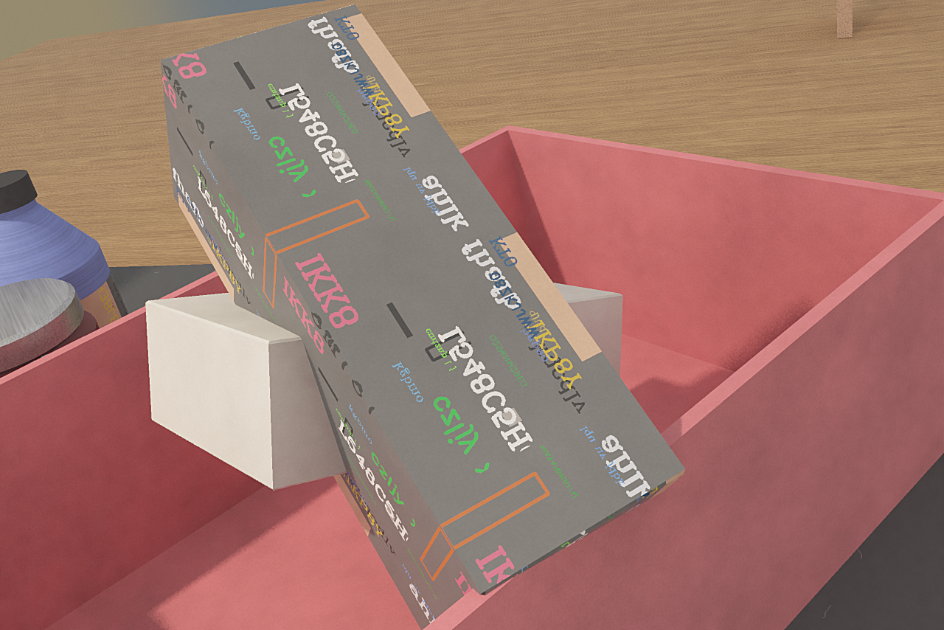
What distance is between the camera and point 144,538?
18.33 inches

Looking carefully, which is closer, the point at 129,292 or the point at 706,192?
the point at 706,192

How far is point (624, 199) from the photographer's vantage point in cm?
51.2

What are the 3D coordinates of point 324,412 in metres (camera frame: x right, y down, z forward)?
(-0.046, 0.030, 0.303)

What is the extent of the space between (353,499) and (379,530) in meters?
0.017

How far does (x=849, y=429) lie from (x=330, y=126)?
0.715 ft

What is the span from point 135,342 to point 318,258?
19.0 cm

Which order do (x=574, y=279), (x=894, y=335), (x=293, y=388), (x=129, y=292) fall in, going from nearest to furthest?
(x=293, y=388) < (x=894, y=335) < (x=574, y=279) < (x=129, y=292)

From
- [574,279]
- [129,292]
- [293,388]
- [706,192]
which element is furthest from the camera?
[129,292]

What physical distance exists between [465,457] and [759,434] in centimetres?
10.9

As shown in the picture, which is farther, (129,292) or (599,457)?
(129,292)

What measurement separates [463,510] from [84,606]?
27.7 cm

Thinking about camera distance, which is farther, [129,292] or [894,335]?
[129,292]

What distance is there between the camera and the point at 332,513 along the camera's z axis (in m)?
0.474

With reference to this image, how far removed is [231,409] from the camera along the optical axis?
0.312 m

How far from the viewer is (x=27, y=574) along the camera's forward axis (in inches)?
16.97

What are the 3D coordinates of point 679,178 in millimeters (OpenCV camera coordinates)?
(102, -67, 477)

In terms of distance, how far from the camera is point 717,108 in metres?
2.662

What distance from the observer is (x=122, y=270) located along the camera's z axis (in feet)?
2.669

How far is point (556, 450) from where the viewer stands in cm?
26.9

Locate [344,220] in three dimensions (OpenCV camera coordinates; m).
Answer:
(-0.038, -0.028, 0.291)

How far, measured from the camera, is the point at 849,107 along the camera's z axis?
2.482 m

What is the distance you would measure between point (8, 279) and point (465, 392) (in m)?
0.337
